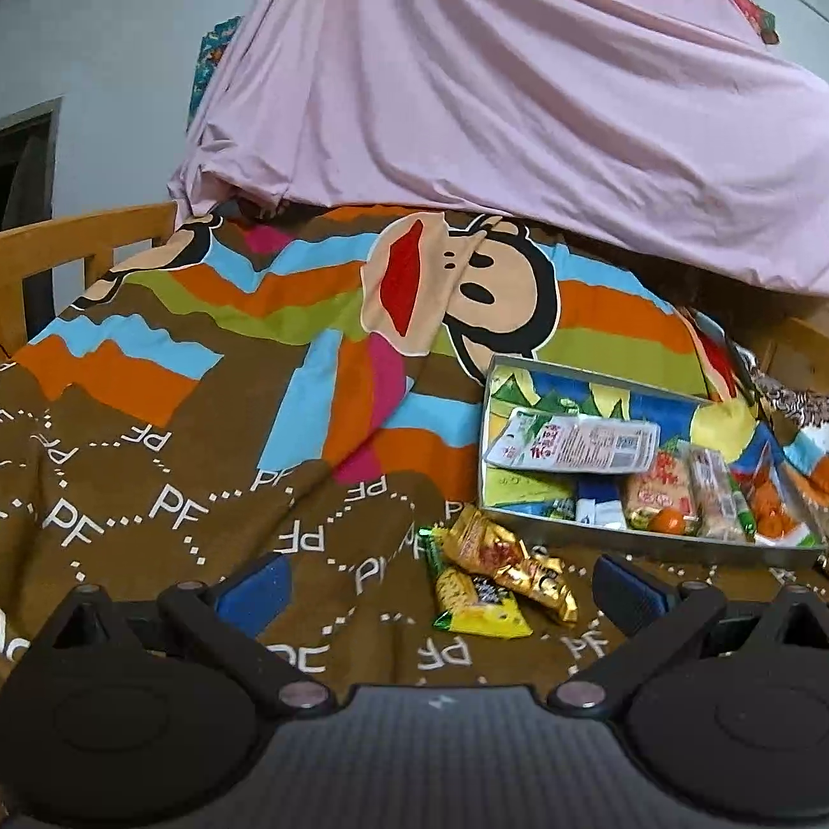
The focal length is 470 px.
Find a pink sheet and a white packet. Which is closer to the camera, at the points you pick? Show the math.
Pink sheet: at (566, 128), depth ≈ 65.4 cm
White packet: at (573, 442), depth ≈ 43.7 cm
Compare the depths: 43.7 < 65.4
Closer to the camera: white packet
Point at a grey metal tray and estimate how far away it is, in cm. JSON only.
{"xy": [661, 542], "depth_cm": 34.2}
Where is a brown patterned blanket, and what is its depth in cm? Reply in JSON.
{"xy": [119, 510], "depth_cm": 22.4}
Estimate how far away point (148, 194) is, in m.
0.875
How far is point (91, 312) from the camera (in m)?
0.394
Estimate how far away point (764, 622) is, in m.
0.070
